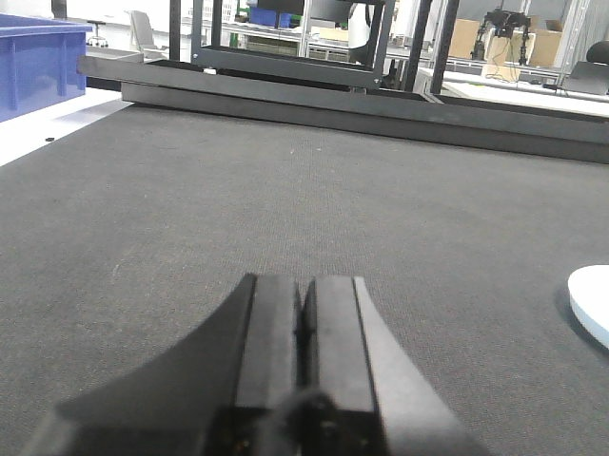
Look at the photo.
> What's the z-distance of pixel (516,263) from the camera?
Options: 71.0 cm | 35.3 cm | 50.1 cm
50.1 cm
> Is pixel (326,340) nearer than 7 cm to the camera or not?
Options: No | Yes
No
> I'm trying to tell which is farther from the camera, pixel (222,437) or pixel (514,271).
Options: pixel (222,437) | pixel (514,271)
pixel (514,271)
